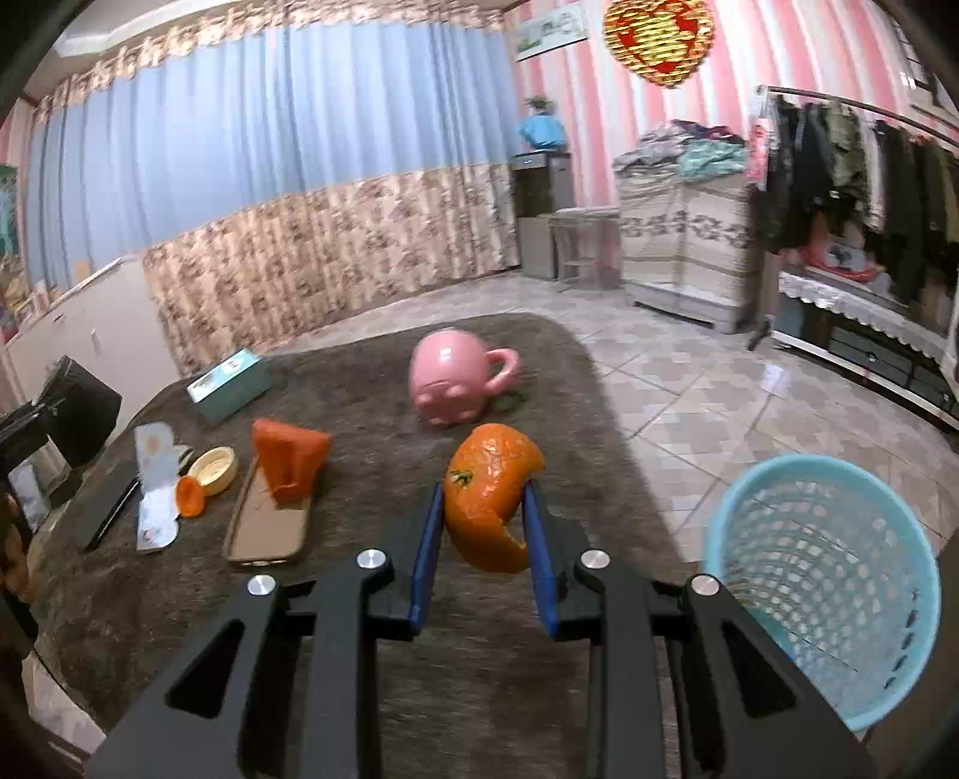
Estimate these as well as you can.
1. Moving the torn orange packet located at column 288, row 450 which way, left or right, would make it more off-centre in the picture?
left
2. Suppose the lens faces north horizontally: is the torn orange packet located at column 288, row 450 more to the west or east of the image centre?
west
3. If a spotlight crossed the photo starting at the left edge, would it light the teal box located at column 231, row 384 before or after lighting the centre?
before
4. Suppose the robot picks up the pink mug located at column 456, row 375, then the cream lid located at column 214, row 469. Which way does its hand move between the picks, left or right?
left
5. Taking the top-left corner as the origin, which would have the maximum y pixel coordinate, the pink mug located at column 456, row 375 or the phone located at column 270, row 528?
the phone
